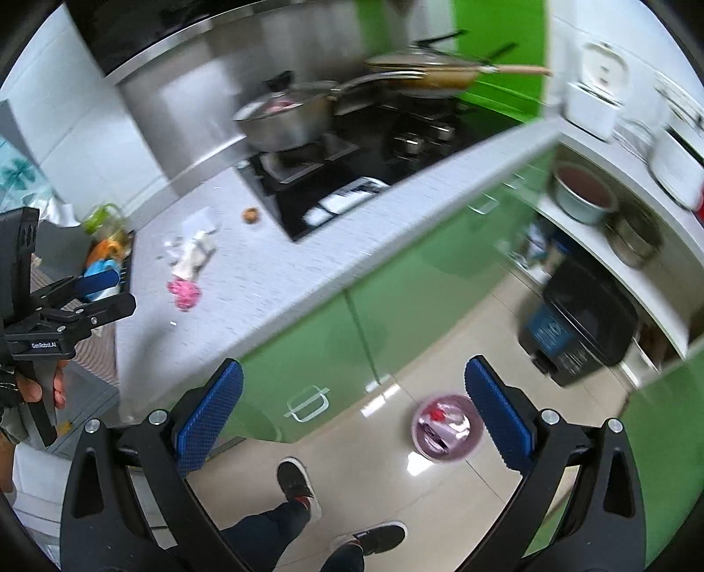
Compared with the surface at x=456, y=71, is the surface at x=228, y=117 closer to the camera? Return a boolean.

False

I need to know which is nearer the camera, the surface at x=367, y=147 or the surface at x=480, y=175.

The surface at x=480, y=175 is closest.

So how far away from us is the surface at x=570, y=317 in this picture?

The depth is 63.9 centimetres.

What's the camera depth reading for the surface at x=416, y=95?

Depth: 56.0 centimetres.

